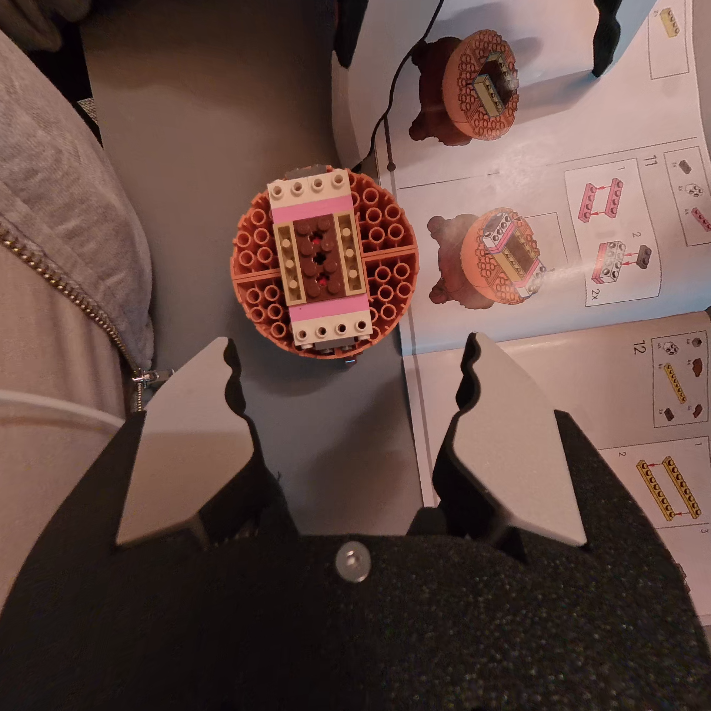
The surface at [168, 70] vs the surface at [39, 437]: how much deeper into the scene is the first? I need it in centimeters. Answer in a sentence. In this image, the surface at [168, 70] is behind the surface at [39, 437] by roughly 5.8 centimetres.
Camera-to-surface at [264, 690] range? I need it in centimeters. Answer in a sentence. Relative to the camera, the surface at [264, 690] sits at a depth of 3.7 centimetres.
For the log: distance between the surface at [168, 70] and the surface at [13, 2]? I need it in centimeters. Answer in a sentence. The distance of the surface at [168, 70] from the surface at [13, 2] is about 7.2 centimetres.
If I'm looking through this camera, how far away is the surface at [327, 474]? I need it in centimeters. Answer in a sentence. From where the picture was taken, the surface at [327, 474] is about 19.1 centimetres away.
